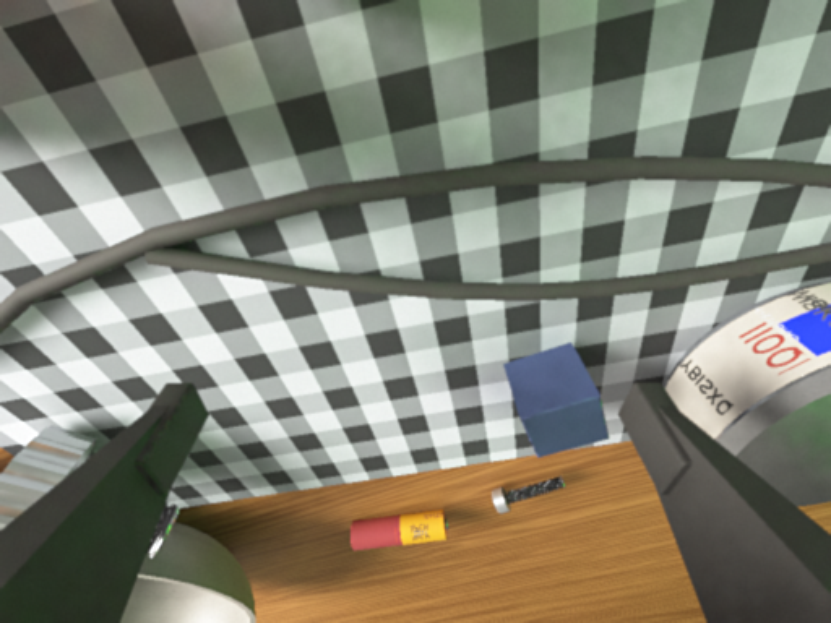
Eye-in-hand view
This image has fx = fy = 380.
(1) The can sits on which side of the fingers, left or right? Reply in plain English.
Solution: Relative to my fingers, the can is on my right.
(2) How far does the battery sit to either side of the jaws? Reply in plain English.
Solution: The TCP must translate sideways to align with the battery, by 0.3 inches left.
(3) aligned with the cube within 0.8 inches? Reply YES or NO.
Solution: NO
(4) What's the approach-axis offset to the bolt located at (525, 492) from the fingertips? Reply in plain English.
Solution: For the fingertips to be even with the bolt located at (525, 492), the arm must advance 1.2 inches.
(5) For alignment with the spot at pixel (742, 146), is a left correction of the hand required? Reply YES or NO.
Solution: NO
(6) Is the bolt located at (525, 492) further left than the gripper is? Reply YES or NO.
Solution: NO
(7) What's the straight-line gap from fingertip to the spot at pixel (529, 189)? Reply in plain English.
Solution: The spot at pixel (529, 189) lies roughly 2.5 inches from the fingertips.
